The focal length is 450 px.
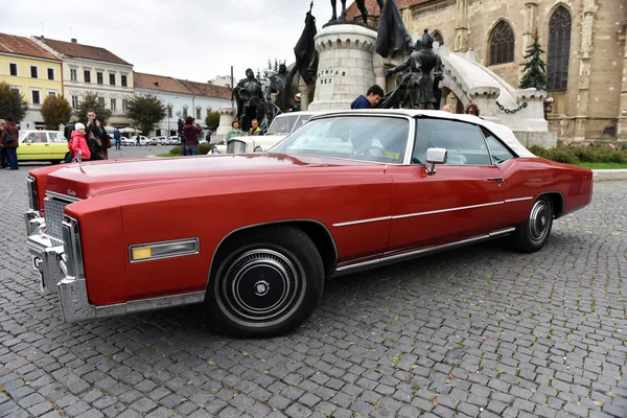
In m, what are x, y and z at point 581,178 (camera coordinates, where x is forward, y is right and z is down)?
(5.33, 3.14, -0.36)

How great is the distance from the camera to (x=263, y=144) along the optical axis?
9.21 meters

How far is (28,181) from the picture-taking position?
3623 mm

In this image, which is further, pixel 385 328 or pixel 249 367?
pixel 385 328

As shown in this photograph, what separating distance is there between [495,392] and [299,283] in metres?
1.25

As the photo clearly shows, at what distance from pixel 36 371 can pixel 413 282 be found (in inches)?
111

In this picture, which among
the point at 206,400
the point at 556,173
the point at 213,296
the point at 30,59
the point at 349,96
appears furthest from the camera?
the point at 30,59

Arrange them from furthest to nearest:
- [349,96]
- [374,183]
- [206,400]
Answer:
1. [349,96]
2. [374,183]
3. [206,400]

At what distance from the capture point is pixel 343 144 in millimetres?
3828

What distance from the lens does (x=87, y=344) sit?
2.79m

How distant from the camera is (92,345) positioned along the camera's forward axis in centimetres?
278

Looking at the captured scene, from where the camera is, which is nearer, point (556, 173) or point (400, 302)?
point (400, 302)

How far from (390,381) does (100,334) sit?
1850 millimetres

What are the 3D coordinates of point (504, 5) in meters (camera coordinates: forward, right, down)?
(37.19, 15.60, -16.63)

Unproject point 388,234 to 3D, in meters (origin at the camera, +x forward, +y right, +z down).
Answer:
(3.25, 0.53, 0.18)

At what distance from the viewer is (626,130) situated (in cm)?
3188

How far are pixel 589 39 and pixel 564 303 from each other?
36662mm

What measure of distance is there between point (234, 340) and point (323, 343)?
0.55 meters

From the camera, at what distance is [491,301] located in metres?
3.56

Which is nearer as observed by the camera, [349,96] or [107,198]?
[107,198]

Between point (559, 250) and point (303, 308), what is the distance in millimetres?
3692

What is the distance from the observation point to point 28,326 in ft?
10.1

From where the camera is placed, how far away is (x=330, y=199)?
2.91 meters
